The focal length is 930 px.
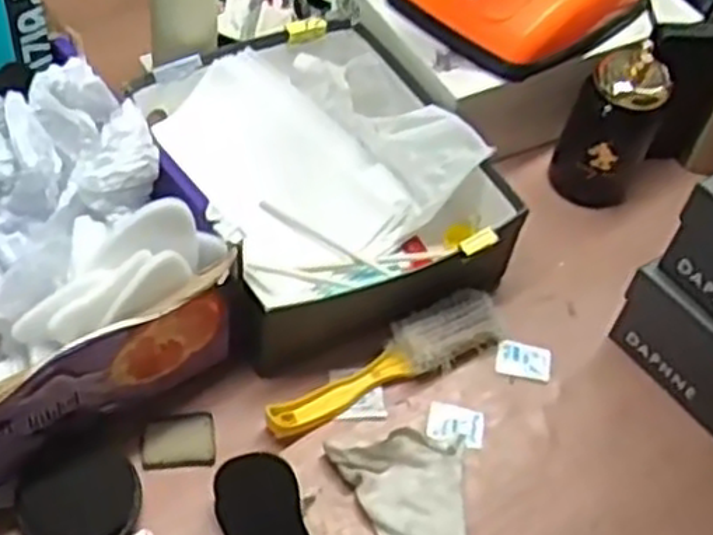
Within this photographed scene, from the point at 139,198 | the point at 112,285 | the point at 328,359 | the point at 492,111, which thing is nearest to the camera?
the point at 112,285

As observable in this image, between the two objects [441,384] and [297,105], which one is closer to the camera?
[441,384]

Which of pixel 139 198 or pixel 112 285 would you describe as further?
pixel 139 198

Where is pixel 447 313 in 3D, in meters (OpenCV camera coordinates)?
(0.076, 0.039, 0.815)

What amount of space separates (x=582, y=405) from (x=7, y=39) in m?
0.574

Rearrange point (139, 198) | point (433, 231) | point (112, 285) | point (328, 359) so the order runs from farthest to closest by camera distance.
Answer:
point (433, 231) → point (328, 359) → point (139, 198) → point (112, 285)

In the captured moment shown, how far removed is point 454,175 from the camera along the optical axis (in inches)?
33.55

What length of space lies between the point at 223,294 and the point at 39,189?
6.41 inches

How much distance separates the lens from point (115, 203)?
70.3cm

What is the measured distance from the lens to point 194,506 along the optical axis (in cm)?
69.9

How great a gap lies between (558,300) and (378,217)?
179 mm

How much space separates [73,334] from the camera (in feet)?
2.026

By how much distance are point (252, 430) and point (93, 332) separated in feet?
0.591

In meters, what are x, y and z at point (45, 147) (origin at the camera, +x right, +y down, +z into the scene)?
(-0.226, -0.088, 0.660)

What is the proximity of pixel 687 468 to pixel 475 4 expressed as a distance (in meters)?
0.442

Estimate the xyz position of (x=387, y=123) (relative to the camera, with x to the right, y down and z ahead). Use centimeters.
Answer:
(2.7, -13.2, 87.4)

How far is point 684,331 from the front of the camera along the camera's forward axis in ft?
2.556

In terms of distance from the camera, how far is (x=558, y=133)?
0.947 meters

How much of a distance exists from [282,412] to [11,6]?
401mm

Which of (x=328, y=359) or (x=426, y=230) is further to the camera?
(x=426, y=230)

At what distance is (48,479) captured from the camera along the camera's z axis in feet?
2.179

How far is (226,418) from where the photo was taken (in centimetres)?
76.0

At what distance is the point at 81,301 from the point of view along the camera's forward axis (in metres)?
0.605
